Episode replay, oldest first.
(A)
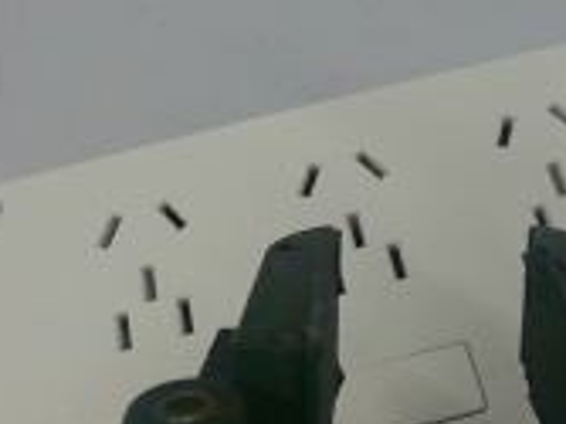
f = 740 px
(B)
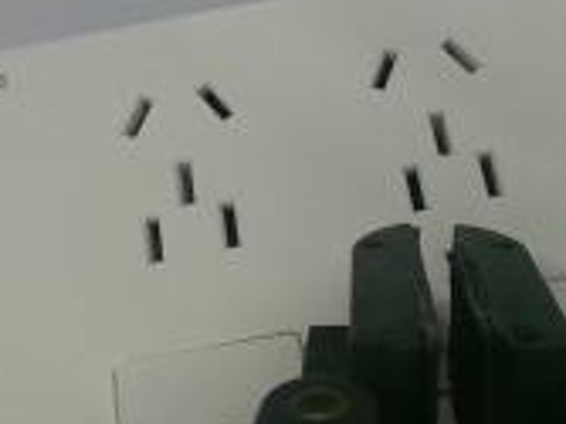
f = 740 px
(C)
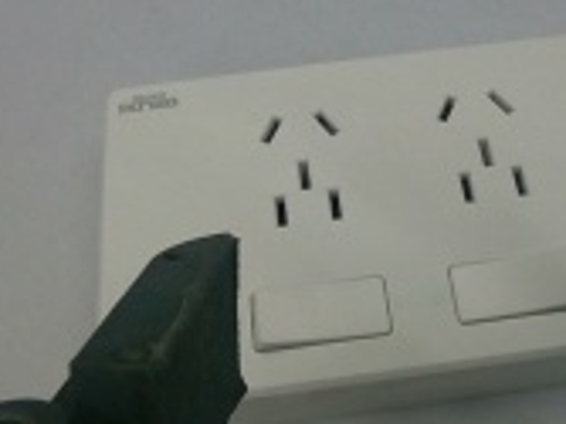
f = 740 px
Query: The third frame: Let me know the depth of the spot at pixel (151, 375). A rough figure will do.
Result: About 3 inches
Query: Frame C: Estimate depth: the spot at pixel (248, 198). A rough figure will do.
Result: About 7 inches
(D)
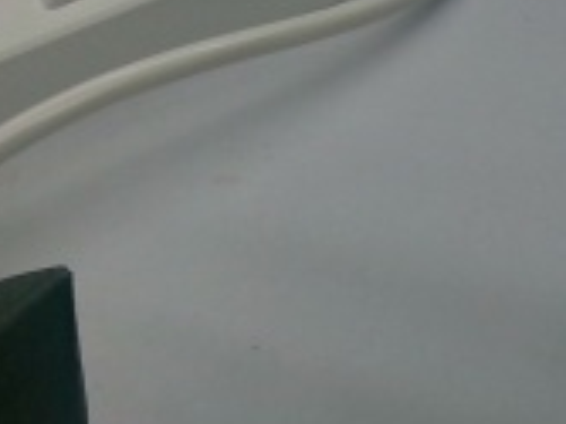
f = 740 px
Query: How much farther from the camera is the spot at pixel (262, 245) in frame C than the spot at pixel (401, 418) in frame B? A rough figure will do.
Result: 4 inches
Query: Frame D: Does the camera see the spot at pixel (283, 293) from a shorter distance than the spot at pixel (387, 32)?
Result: Yes
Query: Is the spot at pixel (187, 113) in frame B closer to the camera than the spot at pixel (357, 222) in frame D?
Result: Yes
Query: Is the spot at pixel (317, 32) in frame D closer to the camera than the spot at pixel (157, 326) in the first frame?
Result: No
